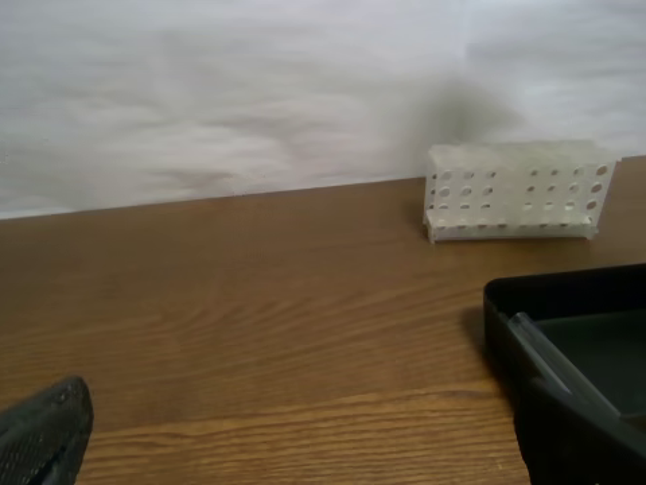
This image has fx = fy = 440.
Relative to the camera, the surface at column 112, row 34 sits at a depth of 0.506 m.
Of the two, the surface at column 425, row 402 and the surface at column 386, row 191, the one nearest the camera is the surface at column 425, row 402.
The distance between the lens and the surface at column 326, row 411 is 0.301 m.
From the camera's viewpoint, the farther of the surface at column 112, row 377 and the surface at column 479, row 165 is the surface at column 479, row 165.
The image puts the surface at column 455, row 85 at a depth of 0.602 m.
